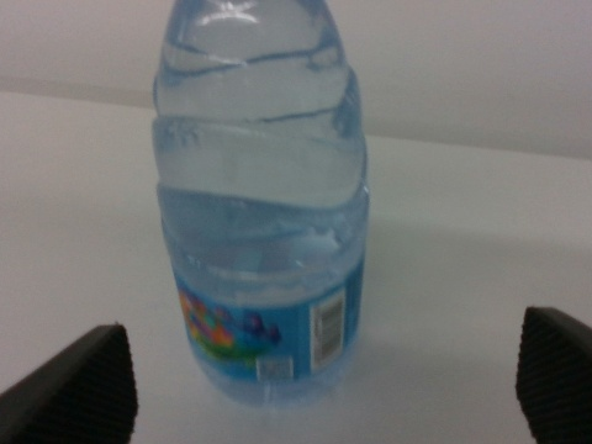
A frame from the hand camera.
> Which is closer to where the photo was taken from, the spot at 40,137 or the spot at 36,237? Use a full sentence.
Looking at the spot at 40,137 and the spot at 36,237, the camera sits closer to the spot at 36,237.
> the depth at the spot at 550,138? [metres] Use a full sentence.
The spot at 550,138 sits 0.398 m from the camera.
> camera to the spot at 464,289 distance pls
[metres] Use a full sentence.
Measured from the camera, the spot at 464,289 is 0.254 m away.
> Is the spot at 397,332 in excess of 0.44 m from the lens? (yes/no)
no
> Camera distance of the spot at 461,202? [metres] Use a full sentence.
The camera depth at the spot at 461,202 is 0.303 m.
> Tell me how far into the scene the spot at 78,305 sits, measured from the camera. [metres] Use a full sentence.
The z-distance from the camera to the spot at 78,305 is 0.238 m.
